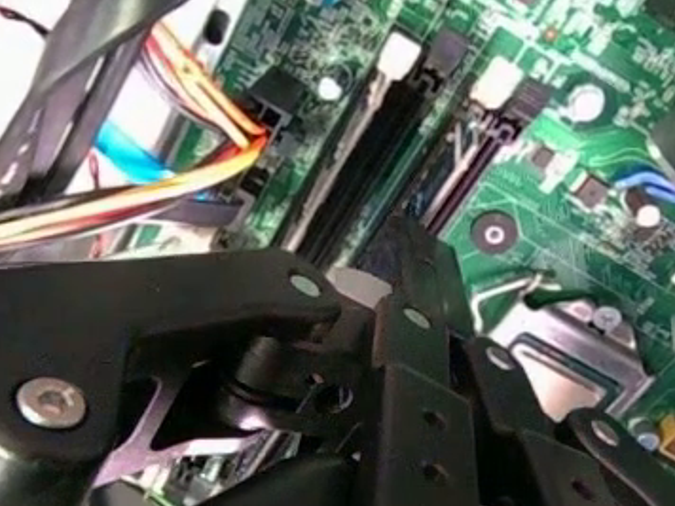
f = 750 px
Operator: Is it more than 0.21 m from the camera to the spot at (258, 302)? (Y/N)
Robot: N
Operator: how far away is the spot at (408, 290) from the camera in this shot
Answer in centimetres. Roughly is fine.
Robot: Maybe 14 cm.
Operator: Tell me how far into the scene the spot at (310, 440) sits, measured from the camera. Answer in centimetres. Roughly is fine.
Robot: It's 11 cm away.
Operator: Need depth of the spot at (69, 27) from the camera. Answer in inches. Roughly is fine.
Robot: Estimated at 5 in.
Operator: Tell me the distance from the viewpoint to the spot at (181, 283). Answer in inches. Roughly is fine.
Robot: 4 in or so.
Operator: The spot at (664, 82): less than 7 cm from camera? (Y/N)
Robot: N
